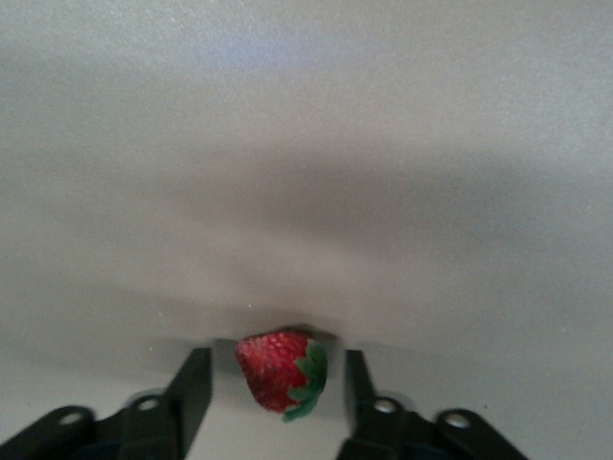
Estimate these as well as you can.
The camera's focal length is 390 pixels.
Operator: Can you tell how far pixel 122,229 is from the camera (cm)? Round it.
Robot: 15 cm.
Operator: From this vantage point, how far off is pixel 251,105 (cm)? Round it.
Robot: 13 cm.
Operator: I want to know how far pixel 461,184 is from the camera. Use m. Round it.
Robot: 0.14 m.
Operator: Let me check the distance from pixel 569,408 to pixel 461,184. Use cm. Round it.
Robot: 12 cm.
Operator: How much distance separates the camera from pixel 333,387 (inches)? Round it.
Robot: 7 in.
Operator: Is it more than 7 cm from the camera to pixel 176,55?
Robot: Yes.
